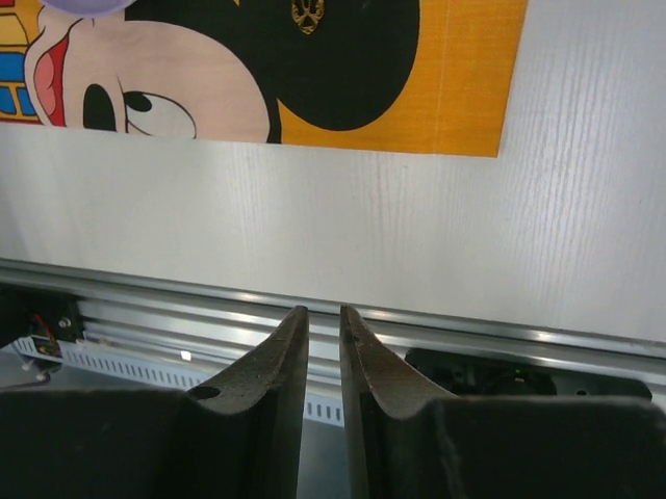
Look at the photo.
> i need the depth for the point at (310,74)
I need it in cm.
31 cm
> Given the point at (289,27) and the point at (231,162), return the one farther from the camera.
the point at (231,162)
> Compute the depth of the point at (594,167) in camera coordinates. I need it in cm.
28 cm
> Is the distance from the camera to the point at (457,133) greater than the distance to the point at (266,278)? Return a boolean.
false
